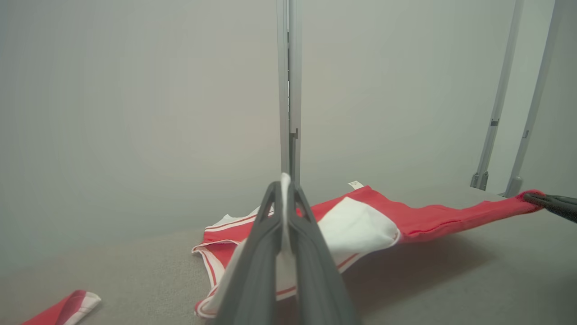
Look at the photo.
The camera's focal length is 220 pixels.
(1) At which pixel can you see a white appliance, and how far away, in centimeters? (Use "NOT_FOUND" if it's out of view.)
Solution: NOT_FOUND
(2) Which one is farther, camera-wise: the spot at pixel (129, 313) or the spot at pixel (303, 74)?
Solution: spot at pixel (303, 74)
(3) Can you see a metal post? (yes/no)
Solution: yes
